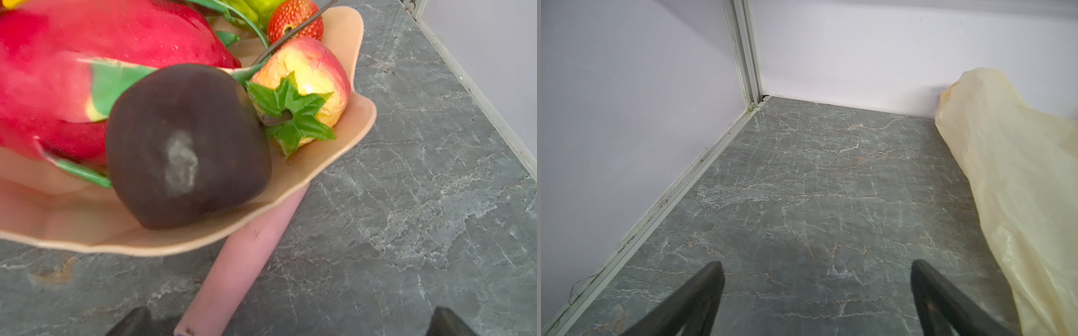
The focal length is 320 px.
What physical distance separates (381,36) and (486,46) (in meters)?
0.101

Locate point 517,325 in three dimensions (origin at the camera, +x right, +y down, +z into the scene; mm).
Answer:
(134, 78, 171)

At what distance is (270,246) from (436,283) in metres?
0.099

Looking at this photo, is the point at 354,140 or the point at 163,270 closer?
the point at 354,140

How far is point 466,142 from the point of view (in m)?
0.250

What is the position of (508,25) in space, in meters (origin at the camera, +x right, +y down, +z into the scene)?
(0.225, -0.125, 0.280)

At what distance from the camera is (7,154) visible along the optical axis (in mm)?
164

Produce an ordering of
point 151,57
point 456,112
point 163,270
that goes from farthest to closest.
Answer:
point 456,112 → point 163,270 → point 151,57

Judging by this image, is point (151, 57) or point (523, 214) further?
point (523, 214)

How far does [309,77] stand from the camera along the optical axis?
0.145 m

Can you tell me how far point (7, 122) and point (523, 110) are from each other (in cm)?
35.9

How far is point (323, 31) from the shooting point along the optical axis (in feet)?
0.692

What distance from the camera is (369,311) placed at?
0.561 ft

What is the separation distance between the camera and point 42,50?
0.135m

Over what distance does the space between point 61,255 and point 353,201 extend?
16.8 centimetres

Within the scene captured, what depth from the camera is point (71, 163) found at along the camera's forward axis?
14.9 centimetres

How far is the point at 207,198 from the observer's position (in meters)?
0.111

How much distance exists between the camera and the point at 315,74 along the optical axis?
0.145 m

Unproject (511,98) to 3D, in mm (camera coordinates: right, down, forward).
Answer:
(223, -59, 278)

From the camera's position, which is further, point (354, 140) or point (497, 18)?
point (497, 18)

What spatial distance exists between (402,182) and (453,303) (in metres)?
0.075

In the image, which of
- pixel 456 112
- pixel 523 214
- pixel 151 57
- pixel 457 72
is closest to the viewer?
pixel 151 57

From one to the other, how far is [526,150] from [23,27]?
333mm
